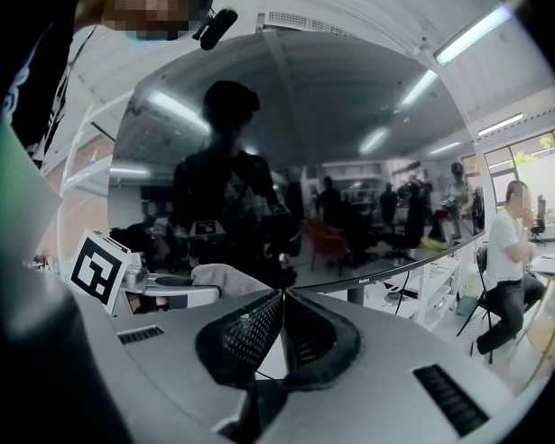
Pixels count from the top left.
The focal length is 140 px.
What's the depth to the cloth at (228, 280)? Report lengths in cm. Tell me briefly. In camera coordinates, the cloth at (228, 280) has a depth of 18.1 centimeters.
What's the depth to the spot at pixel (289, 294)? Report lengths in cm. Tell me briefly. In camera coordinates, the spot at pixel (289, 294) has a depth of 9.8 centimeters.
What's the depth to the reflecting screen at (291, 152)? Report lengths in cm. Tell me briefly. In camera coordinates, the reflecting screen at (291, 152) has a depth of 21.5 centimeters.
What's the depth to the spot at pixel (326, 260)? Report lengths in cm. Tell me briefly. In camera coordinates, the spot at pixel (326, 260) has a depth of 22.1 centimeters.
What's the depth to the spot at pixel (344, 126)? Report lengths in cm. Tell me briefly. In camera coordinates, the spot at pixel (344, 126) has a depth of 21.1 centimeters.
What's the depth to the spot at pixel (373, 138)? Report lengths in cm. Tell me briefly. In camera coordinates, the spot at pixel (373, 138) has a depth of 20.9 centimeters.
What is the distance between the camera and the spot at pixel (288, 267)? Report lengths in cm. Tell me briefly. The spot at pixel (288, 267) sits 22.5 centimeters from the camera.
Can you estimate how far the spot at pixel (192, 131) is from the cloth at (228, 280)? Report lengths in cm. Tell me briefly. Between the cloth at (228, 280) and the spot at pixel (192, 131), the distance is 27.8 centimeters.
